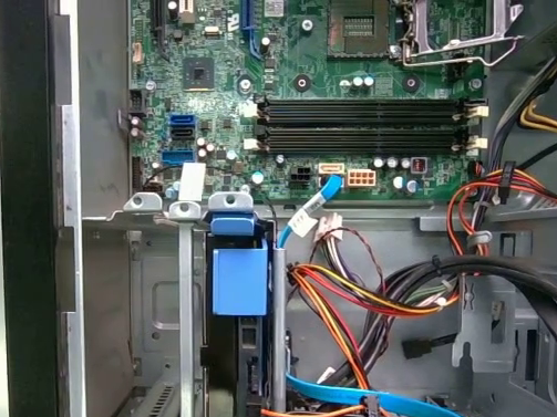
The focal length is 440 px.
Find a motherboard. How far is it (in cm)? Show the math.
Pixel: (285, 94)
Edges: (131, 101), (483, 101)
Apparent size = 483 - 131 = 352 px
True size ~ 23.7 cm
Depth = focal length * true size / apparent size = 440 * 23.7 / 352 = 29.6 cm
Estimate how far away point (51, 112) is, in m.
0.16
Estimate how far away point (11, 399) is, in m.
0.16
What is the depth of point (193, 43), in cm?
30.2
